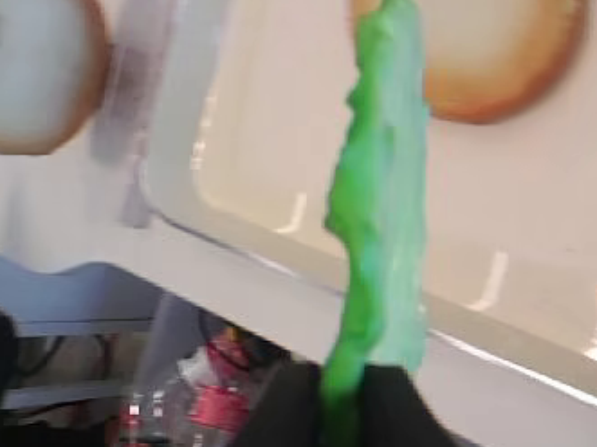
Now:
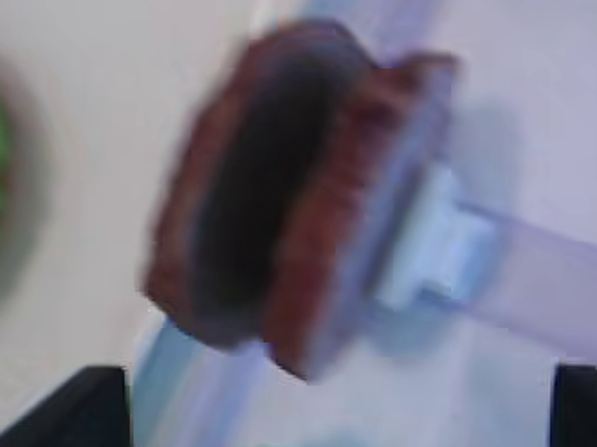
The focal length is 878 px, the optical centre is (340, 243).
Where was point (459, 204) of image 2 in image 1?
out of view
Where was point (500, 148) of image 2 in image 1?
out of view
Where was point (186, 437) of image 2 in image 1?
out of view
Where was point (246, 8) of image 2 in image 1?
out of view
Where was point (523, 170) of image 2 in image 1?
out of view
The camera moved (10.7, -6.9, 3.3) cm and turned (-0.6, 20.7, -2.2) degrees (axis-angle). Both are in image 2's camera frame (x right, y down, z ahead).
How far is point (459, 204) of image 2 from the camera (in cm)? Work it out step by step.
Match in image 1: out of view, so can't triangulate
Depth by eye ≈ 26.9 cm
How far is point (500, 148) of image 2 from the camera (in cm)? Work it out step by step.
Match in image 1: out of view, so can't triangulate
Depth by eye ≈ 26.9 cm
